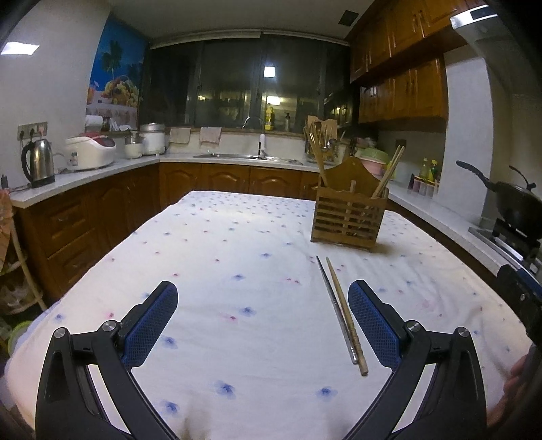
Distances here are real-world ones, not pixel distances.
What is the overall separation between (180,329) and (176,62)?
2557mm

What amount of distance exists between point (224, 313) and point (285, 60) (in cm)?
229.8

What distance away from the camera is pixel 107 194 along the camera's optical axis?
2.937 ft

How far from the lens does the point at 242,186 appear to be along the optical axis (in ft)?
4.687

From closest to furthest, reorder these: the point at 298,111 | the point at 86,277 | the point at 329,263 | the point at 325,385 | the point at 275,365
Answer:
the point at 325,385
the point at 275,365
the point at 86,277
the point at 329,263
the point at 298,111

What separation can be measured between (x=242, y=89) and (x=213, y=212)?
1.825 meters

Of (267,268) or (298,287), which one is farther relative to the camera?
(267,268)

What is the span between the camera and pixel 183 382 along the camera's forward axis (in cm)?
13.3

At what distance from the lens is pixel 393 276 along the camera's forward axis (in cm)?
30.7

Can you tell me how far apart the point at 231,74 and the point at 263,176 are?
1297 millimetres

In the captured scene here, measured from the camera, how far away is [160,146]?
1.624 metres

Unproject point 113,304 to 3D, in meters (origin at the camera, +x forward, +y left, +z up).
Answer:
(0.197, 0.183, -0.101)

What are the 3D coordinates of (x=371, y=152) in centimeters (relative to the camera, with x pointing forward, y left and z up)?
(160.0, -98.3, 62.7)

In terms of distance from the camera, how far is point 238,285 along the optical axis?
275 mm

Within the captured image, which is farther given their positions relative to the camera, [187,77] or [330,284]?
[187,77]

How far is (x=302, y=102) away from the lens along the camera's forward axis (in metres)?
1.805

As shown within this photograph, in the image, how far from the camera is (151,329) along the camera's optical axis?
0.075m

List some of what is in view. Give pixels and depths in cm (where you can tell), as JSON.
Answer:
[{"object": "kettle", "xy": [37, 164]}, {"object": "wooden chopstick", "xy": [346, 311]}, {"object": "white flower-dotted cloth", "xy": [220, 264], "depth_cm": 31.5}, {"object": "wooden slatted utensil holder", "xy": [349, 217], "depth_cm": 38.4}, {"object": "sink", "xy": [247, 156]}, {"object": "rice cooker", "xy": [90, 152], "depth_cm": 79.1}]
